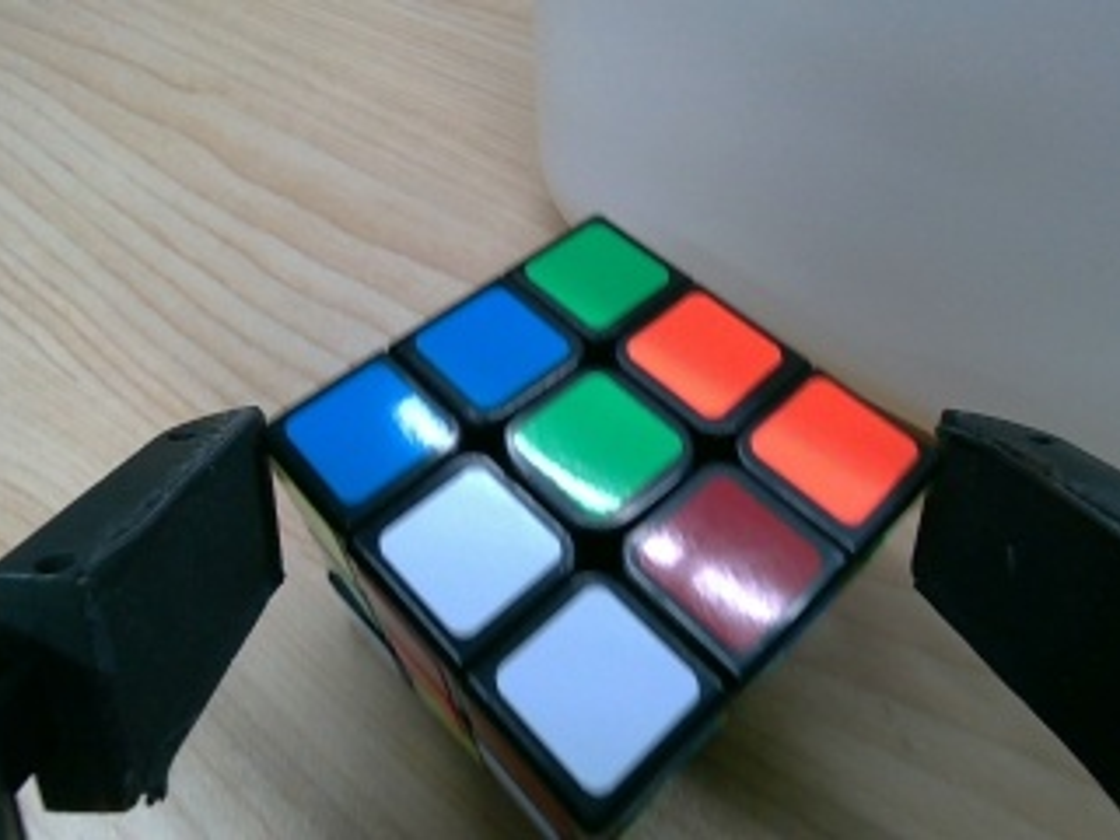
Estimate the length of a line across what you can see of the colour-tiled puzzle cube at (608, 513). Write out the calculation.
Actual size ~ 4.9 cm
Edges: (417, 332), (767, 664)
Size in pixels = sqrt((767 - 417)**2 + (664 - 332)**2) = 482 px
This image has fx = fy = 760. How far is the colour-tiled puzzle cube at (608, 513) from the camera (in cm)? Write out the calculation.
Distance from the camera = focal length * actual size / size in pixels = 760 * 4.9 / 482 = 7.7 cm
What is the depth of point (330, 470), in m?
0.08
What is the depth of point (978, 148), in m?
0.10
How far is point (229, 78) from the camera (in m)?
0.22
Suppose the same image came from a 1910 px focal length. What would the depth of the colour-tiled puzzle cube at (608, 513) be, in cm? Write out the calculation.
Distance from the camera = focal length * actual size / size in pixels = 1910 * 4.9 / 482 = 19.4 cm
